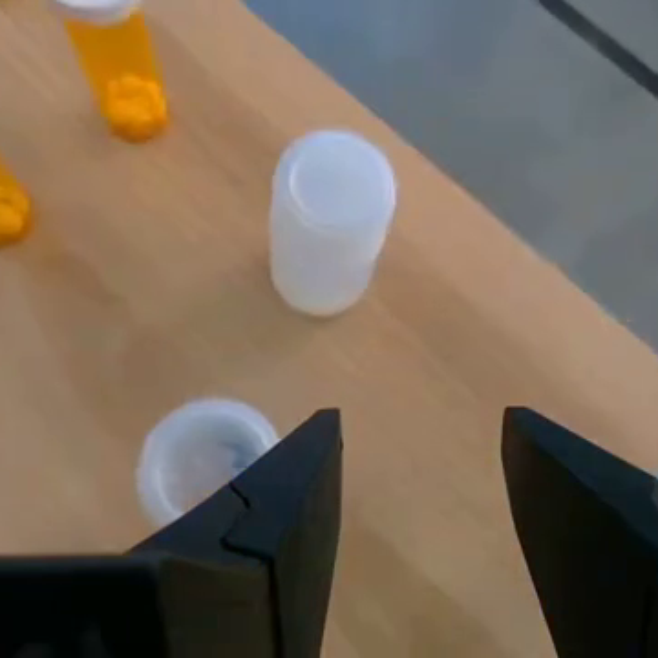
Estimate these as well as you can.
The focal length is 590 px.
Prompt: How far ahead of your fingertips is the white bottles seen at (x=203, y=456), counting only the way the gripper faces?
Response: It's 17 mm.

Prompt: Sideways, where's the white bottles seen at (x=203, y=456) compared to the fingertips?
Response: That's 49 mm to the left.

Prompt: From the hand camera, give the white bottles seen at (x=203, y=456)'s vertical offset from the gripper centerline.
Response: Should be 17 mm down.

